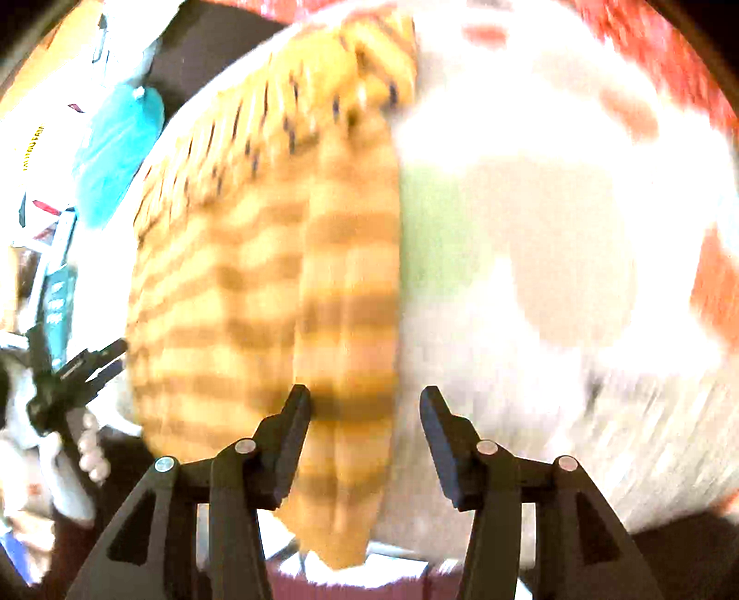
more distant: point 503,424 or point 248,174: point 248,174
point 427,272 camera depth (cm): 14
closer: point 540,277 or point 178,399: point 540,277
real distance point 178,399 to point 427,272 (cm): 22
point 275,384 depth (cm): 16
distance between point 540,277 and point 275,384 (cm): 16
